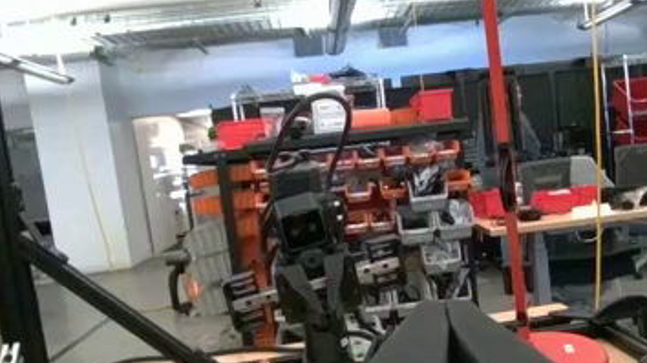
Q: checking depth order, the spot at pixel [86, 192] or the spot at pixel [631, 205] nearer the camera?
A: the spot at pixel [631, 205]
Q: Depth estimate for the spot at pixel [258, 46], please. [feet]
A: 18.1 feet
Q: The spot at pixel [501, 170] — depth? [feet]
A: 1.6 feet
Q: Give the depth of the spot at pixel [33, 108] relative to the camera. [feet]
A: 18.1 feet
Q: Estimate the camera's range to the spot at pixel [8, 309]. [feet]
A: 2.3 feet
